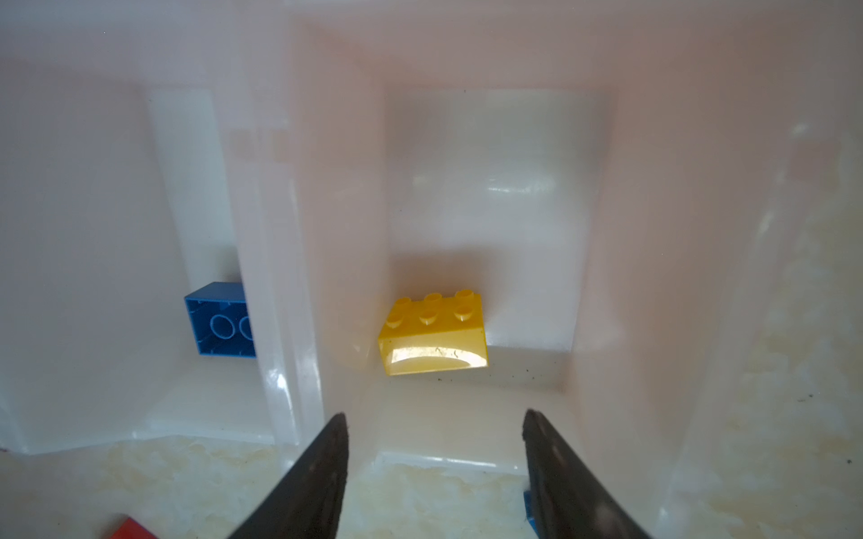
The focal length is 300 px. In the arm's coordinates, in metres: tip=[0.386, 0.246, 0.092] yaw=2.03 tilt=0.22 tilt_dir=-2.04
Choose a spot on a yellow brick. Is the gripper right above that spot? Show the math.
Yellow brick: at (432, 333)
Where the gripper would land: (443, 352)
Gap right in the image ≈ -0.005 m
Gap up in the image ≈ 0.008 m
Image right, in the arm's axes = (cos(yaw), sin(yaw)) = (cos(2.03), sin(2.03)) = (-0.443, 0.896)
Image up, in the arm's axes = (-sin(yaw), cos(yaw)) = (-0.896, -0.443)
Move = gap right · image right + gap up · image up = -0.005 · (-0.443, 0.896) + 0.008 · (-0.896, -0.443) = (-0.005, -0.008) m
New position = tip + move = (0.386, 0.246) + (-0.005, -0.008) = (0.381, 0.238) m
Length of the move = √((-0.005)² + (-0.008)²) = 0.009 m
Lined up (within 0.02 m)? 0.009 < 0.02, so yes
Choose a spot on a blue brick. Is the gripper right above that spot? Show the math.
Blue brick: at (219, 321)
Where the gripper would land: (443, 352)
Gap right in the image ≈ -0.117 m
Gap up in the image ≈ 0.000 m
Image right, in the arm's axes = (cos(yaw), sin(yaw)) = (cos(2.03), sin(2.03)) = (-0.443, 0.896)
Image up, in the arm's axes = (-sin(yaw), cos(yaw)) = (-0.896, -0.443)
Move = gap right · image right + gap up · image up = -0.117 · (-0.443, 0.896) + 0.000 · (-0.896, -0.443) = (0.052, -0.105) m
New position = tip + move = (0.386, 0.246) + (0.052, -0.105) = (0.438, 0.141) m
Length of the move = √(0.052² + (-0.105)²) = 0.117 m
Lined up (within 0.02 m)? 0.117 ≥ 0.02, so no
